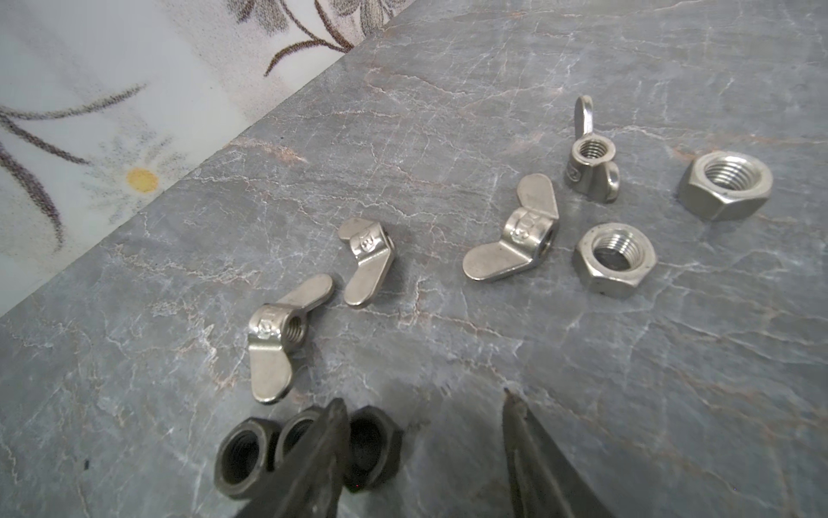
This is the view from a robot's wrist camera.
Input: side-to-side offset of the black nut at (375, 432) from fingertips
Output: Left: 16 mm
